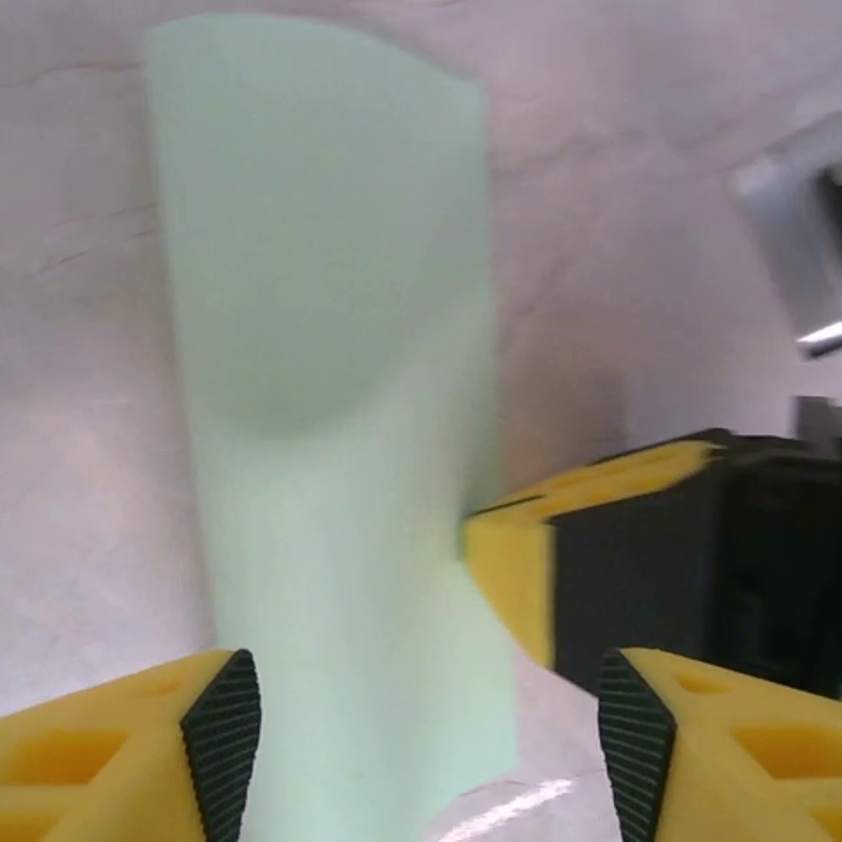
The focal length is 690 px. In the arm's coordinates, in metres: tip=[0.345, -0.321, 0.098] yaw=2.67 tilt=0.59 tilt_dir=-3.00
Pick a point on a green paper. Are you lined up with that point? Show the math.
Green paper: pixel (323, 153)
Spot straight below the gripper: (263, 538)
Offset right in the image ≈ 0.015 m
Offset up in the image ≈ 0.087 m
Image right, in the arm's axes = (cos(yaw), sin(yaw)) = (cos(2.67), sin(2.67)) = (-0.891, 0.454)
Image up, in the arm's axes = (-sin(yaw), cos(yaw)) = (-0.454, -0.891)
Move = offset right × image right + offset up × image up = 0.015 × (-0.891, 0.454) + 0.087 × (-0.454, -0.891) = (-0.053, -0.071) m
New position = tip + move = (0.345, -0.321) + (-0.053, -0.071) = (0.292, -0.392) m
Length of the move = √((-0.053)² + (-0.071)²) = 0.089 m
Lined up (within 0.02 m)? 0.089 ≥ 0.02, so no
